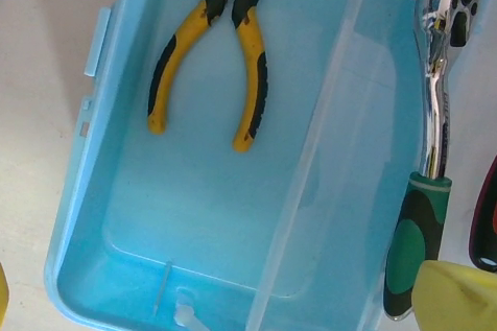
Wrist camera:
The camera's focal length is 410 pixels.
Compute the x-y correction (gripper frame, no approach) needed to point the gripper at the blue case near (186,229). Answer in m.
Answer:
left by 0.014 meters, then down by 0.100 meters
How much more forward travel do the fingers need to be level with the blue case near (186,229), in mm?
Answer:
~138 millimeters
